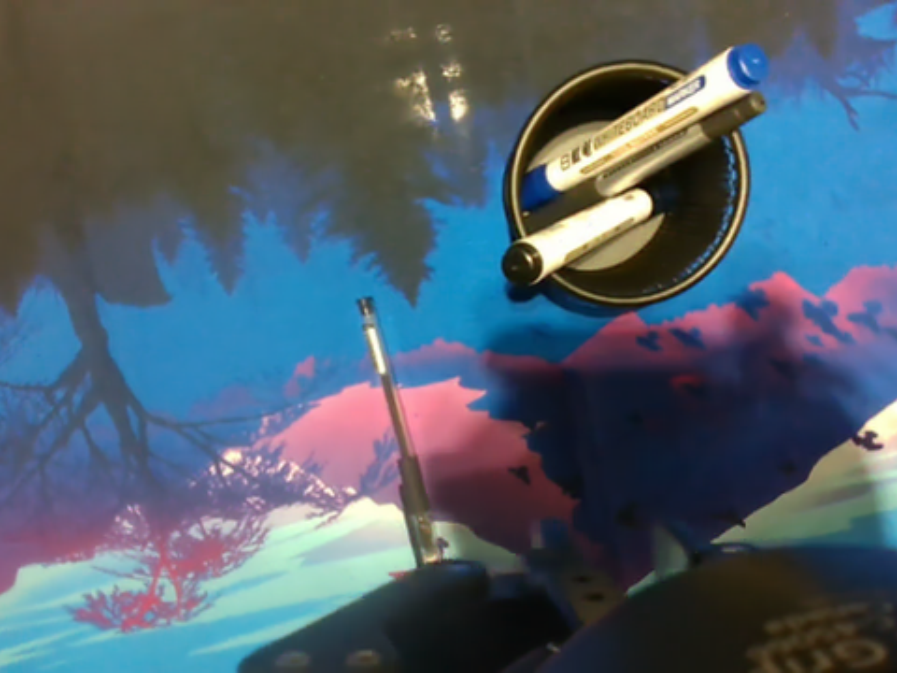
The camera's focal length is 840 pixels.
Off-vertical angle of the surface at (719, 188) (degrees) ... 1
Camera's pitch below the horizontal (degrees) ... 81
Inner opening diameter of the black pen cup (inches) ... 3
